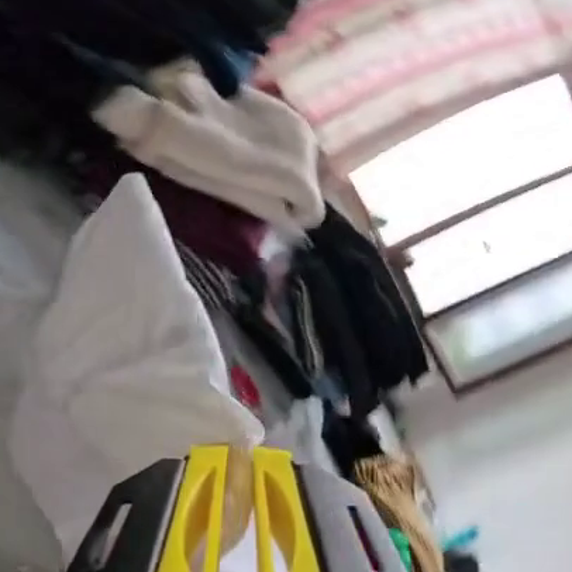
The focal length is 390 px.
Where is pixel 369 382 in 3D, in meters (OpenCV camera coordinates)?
(0.152, 0.165, 0.694)

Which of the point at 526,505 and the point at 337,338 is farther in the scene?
the point at 526,505

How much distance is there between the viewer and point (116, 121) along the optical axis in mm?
416

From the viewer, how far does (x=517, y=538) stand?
5.042 ft

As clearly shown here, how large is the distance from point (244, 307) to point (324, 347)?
162 mm

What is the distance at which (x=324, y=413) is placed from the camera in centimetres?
93.7

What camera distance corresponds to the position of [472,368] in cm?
203.1

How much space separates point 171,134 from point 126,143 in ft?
0.172

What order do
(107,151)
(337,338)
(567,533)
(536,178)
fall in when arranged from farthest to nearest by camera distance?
(536,178) → (567,533) → (337,338) → (107,151)

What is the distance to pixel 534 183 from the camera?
1.865 metres

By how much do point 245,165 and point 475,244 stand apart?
194.6 centimetres

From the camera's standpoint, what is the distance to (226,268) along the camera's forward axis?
0.579 m

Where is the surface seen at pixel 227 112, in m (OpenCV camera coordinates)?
(-0.071, -0.238, 0.530)

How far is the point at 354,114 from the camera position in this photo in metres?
1.545

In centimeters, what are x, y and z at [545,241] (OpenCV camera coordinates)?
(143.7, -36.6, 206.3)

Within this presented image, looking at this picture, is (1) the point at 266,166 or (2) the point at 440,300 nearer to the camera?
(1) the point at 266,166

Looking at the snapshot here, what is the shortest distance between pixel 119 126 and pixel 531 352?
210.8cm

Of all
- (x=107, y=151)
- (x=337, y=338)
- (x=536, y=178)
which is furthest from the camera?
(x=536, y=178)

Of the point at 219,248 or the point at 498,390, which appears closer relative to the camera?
the point at 219,248

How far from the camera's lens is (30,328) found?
0.290m

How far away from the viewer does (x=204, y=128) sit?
1.541 feet

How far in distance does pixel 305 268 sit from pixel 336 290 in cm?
6.3

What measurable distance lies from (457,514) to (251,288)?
6.245ft
